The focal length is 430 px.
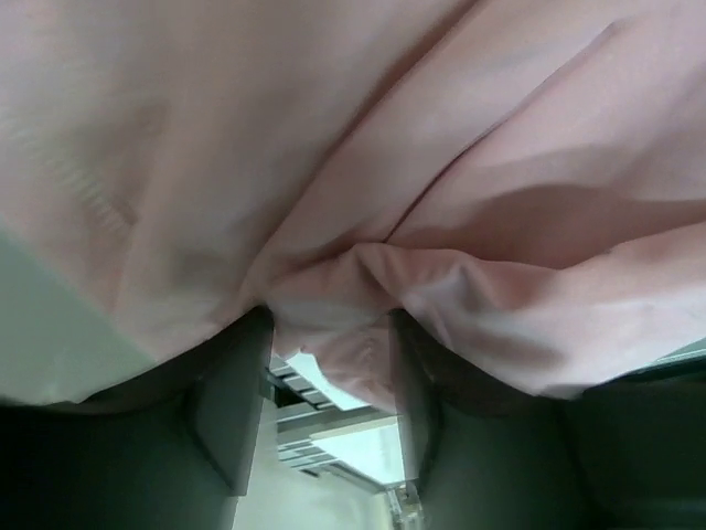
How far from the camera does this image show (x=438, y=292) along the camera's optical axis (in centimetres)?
12.9

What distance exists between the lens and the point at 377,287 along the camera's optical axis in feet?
0.443

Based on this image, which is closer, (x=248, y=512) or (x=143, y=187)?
(x=143, y=187)

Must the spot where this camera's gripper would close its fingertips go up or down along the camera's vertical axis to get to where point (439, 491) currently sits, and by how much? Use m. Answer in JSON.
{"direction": "down", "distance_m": 0.020}

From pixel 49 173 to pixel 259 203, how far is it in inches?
2.06

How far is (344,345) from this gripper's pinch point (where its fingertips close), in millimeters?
16

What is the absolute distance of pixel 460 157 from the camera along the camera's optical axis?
0.117 m

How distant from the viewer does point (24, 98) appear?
90 millimetres

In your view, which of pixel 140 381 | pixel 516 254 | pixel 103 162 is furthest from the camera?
pixel 516 254

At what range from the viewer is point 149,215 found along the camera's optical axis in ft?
0.400

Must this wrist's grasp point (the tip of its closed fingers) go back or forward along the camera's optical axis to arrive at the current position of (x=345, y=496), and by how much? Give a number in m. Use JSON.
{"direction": "forward", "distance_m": 0.313}

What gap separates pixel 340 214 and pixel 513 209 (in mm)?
51

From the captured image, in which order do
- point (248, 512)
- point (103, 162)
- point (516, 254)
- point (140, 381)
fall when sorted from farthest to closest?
point (248, 512) → point (516, 254) → point (103, 162) → point (140, 381)

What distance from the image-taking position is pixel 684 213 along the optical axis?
0.121 meters

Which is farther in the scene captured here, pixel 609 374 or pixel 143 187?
pixel 609 374

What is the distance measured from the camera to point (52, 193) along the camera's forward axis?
4.34 inches

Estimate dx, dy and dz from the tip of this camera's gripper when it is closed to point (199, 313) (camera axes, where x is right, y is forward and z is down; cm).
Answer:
(-4.8, 0.9, -0.1)

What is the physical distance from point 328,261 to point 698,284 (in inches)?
4.20

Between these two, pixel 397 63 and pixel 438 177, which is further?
pixel 438 177

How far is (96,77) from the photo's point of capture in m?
0.089

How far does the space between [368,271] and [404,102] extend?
1.98 inches

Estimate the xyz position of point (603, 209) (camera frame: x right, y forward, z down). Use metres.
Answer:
(0.075, 0.125, -0.017)

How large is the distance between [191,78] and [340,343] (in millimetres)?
101

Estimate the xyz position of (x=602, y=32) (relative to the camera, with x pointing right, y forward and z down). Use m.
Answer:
(0.056, 0.093, -0.051)

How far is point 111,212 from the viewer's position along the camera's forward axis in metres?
0.119

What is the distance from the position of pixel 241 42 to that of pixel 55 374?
0.503ft

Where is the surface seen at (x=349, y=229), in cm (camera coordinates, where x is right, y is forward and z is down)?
(0.1, 12.8, -1.2)
